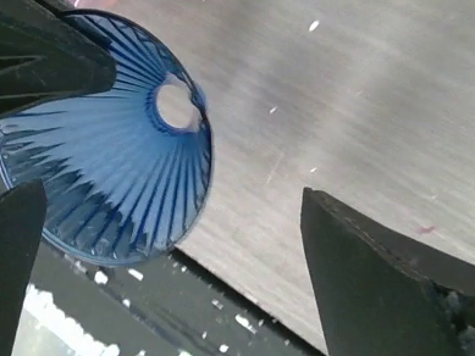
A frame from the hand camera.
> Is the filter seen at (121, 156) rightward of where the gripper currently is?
no
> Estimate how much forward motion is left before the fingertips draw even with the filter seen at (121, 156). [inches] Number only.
2.1
